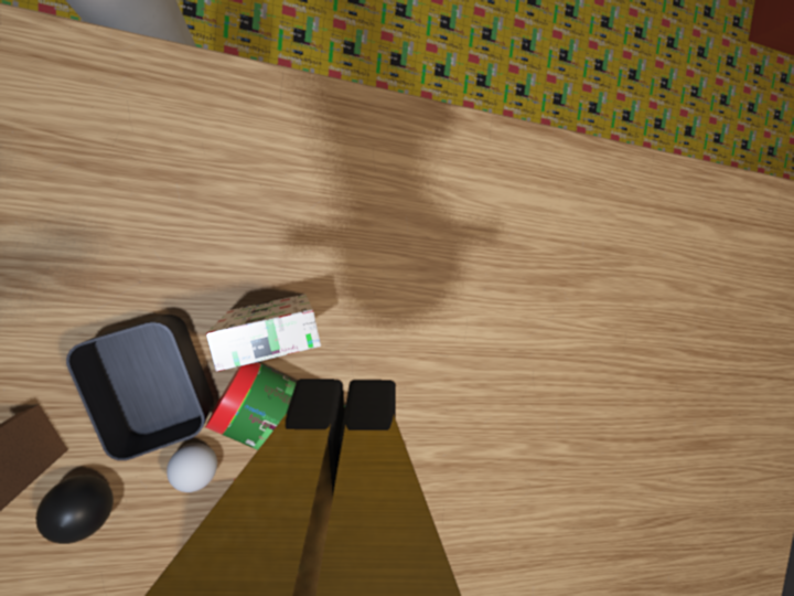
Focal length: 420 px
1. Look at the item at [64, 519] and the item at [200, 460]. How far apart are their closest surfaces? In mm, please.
48
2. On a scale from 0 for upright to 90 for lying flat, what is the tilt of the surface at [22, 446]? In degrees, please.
0
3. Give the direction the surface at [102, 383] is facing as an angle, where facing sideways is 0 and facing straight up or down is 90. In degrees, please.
1
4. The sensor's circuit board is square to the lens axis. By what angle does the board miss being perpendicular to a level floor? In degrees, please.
74
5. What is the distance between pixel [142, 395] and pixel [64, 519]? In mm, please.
108
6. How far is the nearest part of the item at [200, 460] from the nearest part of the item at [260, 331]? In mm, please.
102
